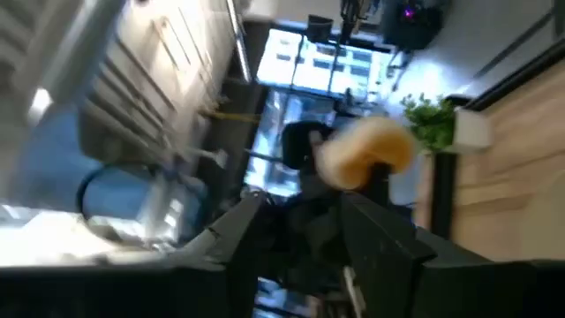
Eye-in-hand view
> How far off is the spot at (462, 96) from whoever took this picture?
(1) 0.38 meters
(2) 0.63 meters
2
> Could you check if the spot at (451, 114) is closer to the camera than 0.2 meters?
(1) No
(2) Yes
1
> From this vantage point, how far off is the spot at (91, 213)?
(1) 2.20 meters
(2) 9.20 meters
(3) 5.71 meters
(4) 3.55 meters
1
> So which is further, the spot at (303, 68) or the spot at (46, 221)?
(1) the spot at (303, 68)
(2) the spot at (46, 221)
1
